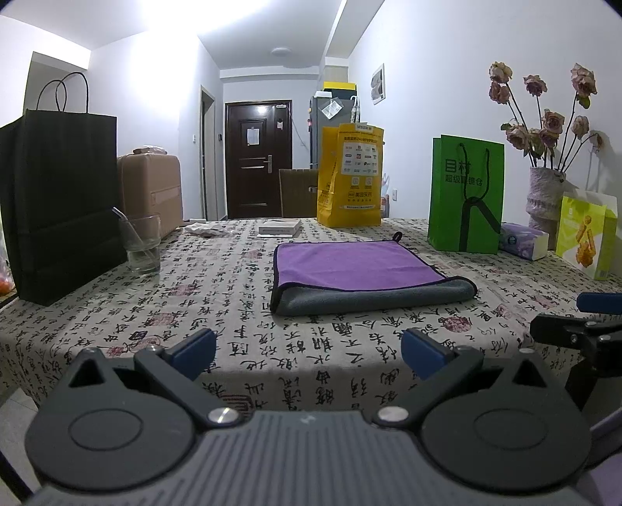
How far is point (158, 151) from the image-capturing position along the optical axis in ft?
2.287

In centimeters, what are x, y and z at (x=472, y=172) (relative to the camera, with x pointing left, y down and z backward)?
(-37.1, -19.8, -56.8)

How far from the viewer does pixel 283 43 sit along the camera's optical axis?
10.412 ft

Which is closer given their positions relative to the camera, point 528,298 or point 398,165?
point 528,298

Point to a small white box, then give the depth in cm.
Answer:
(280, 228), 75.2 cm

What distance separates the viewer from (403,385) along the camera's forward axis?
26.5 cm

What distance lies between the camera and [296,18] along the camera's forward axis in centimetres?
248.8

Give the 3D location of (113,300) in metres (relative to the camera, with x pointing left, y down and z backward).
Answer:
(0.305, 0.063, -0.374)

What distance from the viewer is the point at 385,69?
2094mm

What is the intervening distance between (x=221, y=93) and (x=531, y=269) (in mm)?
5156

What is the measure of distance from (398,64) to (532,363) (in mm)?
2408

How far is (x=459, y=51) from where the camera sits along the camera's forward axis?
104.7 cm

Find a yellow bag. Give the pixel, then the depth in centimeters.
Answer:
(349, 174), 78.9 centimeters

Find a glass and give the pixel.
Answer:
(140, 241)

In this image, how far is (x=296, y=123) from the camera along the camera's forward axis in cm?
460.2

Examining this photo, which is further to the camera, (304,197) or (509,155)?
(304,197)

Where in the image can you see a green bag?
(465, 194)

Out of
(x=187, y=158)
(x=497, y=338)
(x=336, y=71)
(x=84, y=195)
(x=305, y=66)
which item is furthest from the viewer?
(x=305, y=66)

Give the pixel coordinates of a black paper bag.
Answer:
(58, 202)

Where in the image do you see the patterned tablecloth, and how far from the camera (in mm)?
[217,295], 406 mm

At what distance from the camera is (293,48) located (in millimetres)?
3370

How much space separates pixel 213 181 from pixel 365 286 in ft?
14.260

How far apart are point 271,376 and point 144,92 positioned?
11.139ft
